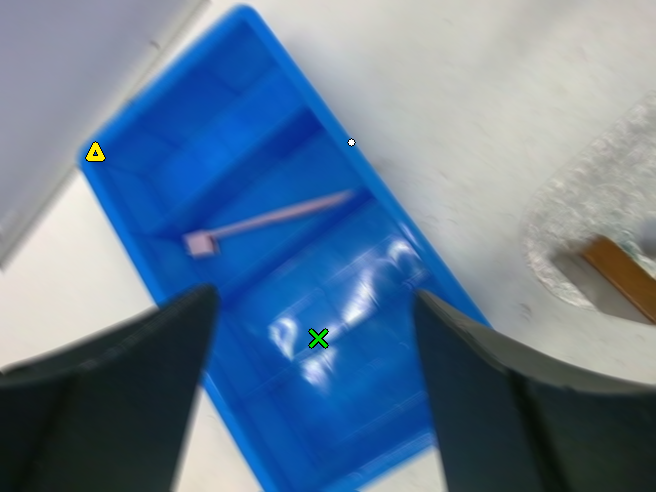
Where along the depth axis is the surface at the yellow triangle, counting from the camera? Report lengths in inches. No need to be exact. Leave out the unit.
14

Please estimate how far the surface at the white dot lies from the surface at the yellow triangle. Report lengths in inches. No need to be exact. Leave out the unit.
9

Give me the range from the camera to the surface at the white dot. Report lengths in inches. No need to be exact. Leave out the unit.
11

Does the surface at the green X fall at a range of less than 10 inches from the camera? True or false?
false

